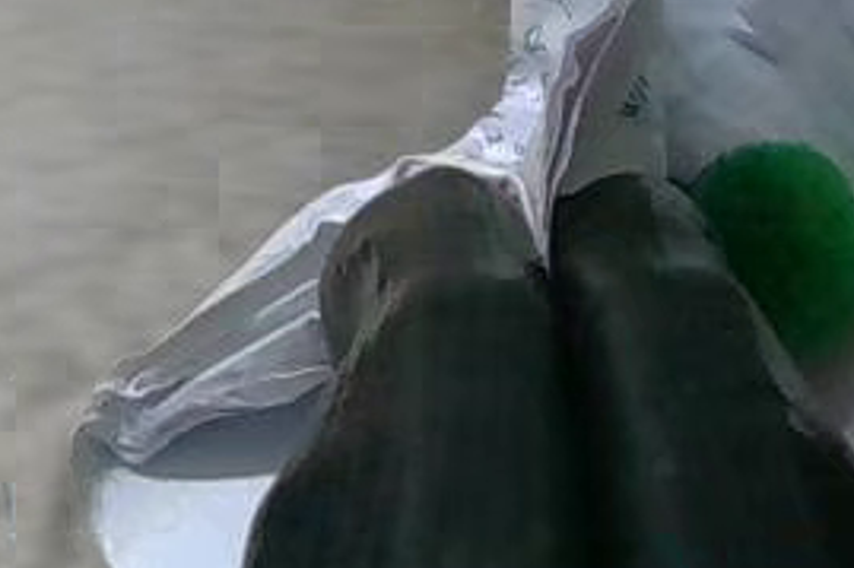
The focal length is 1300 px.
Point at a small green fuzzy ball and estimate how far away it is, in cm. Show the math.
Location: (779, 201)
Opposite edges: (748, 148), (851, 338)
Apparent span = sqrt((851 - 748)**2 + (338 - 148)**2) = 216 px
Physical span ~ 1.9 cm
Distance = focal length * physical span / apparent span = 1300 * 1.9 / 216 = 11.4 cm
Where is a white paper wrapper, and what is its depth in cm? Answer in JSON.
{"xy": [680, 33], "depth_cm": 12.1}
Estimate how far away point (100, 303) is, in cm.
73.6
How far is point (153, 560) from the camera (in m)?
0.114
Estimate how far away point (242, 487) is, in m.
0.116
